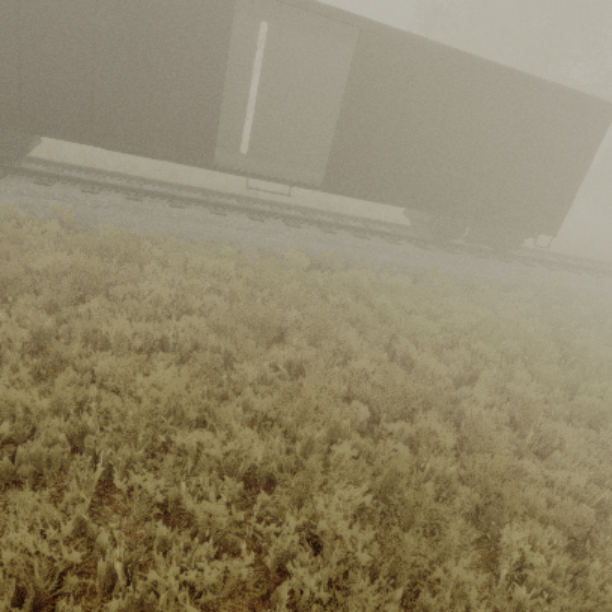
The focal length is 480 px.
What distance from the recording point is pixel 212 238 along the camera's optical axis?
1141 cm

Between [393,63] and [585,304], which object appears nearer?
[393,63]

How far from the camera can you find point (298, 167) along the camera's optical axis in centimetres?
1526

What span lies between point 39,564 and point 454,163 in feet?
42.8

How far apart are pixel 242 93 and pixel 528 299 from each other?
32.9 ft

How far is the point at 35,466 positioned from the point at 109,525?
3.17 ft

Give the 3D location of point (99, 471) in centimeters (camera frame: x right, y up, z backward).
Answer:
(-185, -149, -411)

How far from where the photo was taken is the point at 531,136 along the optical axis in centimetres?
1380

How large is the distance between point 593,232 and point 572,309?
26.3 meters

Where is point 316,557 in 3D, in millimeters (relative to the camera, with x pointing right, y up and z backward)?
(86, -2136, -3854)

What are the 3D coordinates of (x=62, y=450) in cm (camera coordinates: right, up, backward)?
(-239, -142, -450)

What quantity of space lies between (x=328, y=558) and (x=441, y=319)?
6693 millimetres

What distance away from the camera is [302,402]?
5.57 m

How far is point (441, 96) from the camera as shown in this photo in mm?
12629

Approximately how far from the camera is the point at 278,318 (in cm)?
789

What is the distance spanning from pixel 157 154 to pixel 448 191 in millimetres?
7684

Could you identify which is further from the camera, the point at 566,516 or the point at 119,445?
the point at 566,516

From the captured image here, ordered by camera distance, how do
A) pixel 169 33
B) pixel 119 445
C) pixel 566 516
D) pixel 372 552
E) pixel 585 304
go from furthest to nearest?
pixel 585 304 > pixel 169 33 > pixel 566 516 > pixel 119 445 > pixel 372 552

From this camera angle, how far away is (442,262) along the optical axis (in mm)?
14521

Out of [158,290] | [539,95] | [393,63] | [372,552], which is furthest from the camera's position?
[539,95]

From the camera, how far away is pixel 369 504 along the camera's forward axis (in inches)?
171
